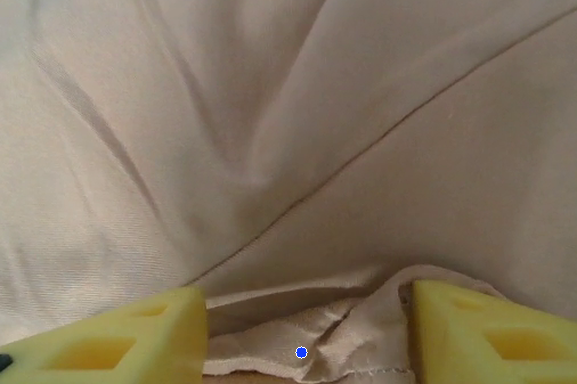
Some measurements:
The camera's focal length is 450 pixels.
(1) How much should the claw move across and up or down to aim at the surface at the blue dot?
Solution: left 0.1 centimeters / down 1.6 centimeters
